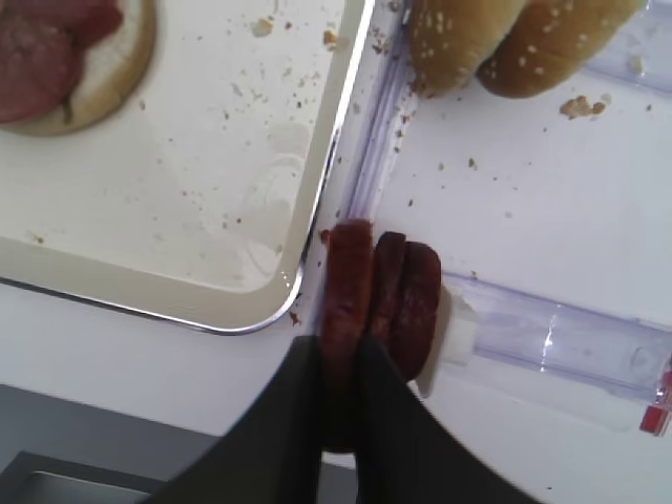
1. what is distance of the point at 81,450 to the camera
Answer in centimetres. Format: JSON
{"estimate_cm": 40.2}
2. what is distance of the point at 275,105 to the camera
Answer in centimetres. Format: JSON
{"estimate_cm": 21.6}
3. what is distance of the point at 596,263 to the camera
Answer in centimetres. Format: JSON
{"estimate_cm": 23.3}
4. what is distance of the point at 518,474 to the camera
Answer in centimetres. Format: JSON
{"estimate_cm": 25.2}
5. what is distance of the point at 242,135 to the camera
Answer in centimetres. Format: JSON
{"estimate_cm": 21.9}
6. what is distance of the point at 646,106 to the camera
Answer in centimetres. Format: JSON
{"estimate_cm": 22.1}
